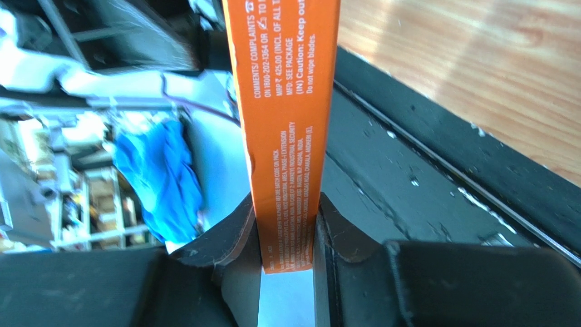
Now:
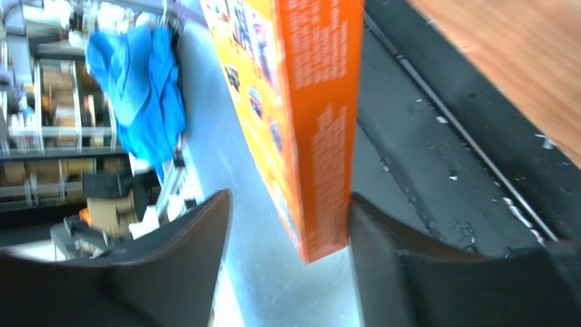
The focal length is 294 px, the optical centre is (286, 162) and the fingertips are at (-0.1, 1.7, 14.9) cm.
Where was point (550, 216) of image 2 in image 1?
[509, 197]
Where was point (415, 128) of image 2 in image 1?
[374, 148]
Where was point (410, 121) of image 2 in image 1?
[369, 144]
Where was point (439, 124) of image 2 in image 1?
[391, 139]
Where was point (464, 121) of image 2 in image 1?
[414, 131]
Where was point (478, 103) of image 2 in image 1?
[419, 113]
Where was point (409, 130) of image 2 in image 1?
[370, 152]
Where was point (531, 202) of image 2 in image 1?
[489, 188]
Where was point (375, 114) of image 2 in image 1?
[342, 145]
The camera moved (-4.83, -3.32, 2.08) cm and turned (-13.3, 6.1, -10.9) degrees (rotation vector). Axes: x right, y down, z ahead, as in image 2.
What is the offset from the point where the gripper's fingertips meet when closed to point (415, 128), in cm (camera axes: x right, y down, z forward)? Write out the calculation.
In image 1: (374, 148)
Lens distortion: small
Corrected for the turn = (374, 148) rotated by (13.3, -6.1, 10.9) degrees = (351, 94)
Parallax in x = 351 - 415 = -64 px
Pixels from centre = 351 - 286 = 65 px
Depth = (focal length × move right - pixels from centre × move ahead) / parallax = (294 × (-4.83) - 65 × 2.08) / (-64) = (-1420.02 - 135.2) / (-64) = -1555.22 / (-64) = 24.3 cm
Right of the camera = (x - centre x) × depth / focal length = (415 - 286) × 24.3 / 294 = 10.7 cm
Down from the camera = (y - centre y) × depth / focal length = (128 - 162) × 24.3 / 294 = -2.8 cm
Offset = (right, down, depth) - fingertips = (10.7, -2.8, 24.3) - (-0.1, 1.7, 14.9) = (10.8, -4.5, 9.4) cm
If I closed now, would that point be between the fingertips? no
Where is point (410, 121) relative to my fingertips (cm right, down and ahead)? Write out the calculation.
In image 1: (369, 144)
Lens distortion: small
Corrected for the turn = (369, 144) rotated by (13.3, -6.1, 10.9) degrees = (347, 89)
Parallax in x = 347 - 410 = -63 px
Pixels from centre = 347 - 286 = 61 px
Depth = (focal length × move right - pixels from centre × move ahead) / parallax = (294 × (-4.83) - 61 × 2.08) / (-63) = (-1420.02 - 126.88) / (-63) = -1546.9 / (-63) = 24.6 cm
Right of the camera = (x - centre x) × depth / focal length = (410 - 286) × 24.6 / 294 = 10.4 cm
Down from the camera = (y - centre y) × depth / focal length = (121 - 162) × 24.6 / 294 = -3.4 cm
Offset = (right, down, depth) - fingertips = (10.4, -3.4, 24.6) - (-0.1, 1.7, 14.9) = (10.5, -5.1, 9.7) cm
If I closed now, would that point be between the fingertips? no
